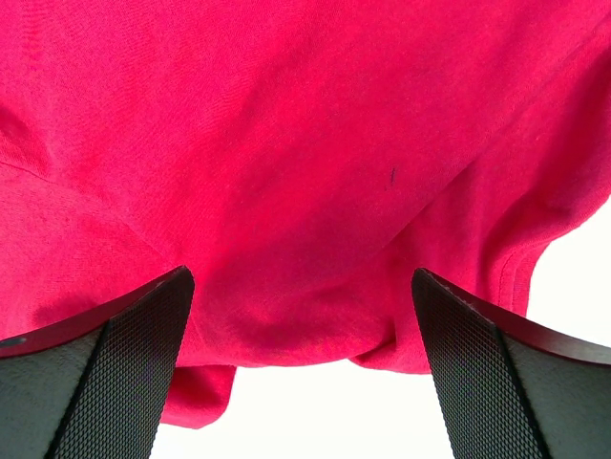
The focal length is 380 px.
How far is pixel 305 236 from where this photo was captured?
0.542 ft

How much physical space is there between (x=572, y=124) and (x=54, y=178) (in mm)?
215

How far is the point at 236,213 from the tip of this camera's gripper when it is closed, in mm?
40

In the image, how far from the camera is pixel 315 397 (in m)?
0.199

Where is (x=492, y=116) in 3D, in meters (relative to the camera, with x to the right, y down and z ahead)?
(0.074, -0.045, 0.149)

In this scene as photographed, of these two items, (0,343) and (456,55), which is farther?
(456,55)

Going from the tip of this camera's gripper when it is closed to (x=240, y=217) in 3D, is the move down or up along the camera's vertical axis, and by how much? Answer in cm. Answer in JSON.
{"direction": "up", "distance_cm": 2.3}

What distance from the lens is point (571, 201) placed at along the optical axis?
0.150m

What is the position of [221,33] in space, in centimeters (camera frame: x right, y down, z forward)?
(-3.3, -7.5, 14.3)

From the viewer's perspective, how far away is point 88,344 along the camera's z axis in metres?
0.079

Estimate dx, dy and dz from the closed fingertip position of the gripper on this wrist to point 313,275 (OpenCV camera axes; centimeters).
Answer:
(0.6, 0.3, 1.8)

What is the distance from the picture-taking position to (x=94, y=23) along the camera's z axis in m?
0.142

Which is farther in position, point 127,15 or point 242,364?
point 242,364

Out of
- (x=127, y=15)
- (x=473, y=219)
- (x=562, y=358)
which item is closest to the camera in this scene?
(x=562, y=358)

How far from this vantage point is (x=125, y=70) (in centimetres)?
14.7

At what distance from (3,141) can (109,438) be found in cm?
13.0

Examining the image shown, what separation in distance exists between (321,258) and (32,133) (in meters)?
0.132

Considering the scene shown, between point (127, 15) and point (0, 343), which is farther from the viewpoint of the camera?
point (127, 15)

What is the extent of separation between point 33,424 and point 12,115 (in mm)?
139

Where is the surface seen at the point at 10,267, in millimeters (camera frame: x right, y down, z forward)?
(-139, 18, 173)

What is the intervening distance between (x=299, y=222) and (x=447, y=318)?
0.075m

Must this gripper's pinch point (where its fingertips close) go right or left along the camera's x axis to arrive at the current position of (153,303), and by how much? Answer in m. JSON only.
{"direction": "left", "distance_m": 0.043}

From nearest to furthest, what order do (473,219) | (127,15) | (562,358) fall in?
(562,358), (127,15), (473,219)

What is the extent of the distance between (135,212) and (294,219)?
2.76 inches

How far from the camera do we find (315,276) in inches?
6.58

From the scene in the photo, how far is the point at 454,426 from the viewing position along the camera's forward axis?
0.107m

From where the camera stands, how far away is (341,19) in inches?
5.55
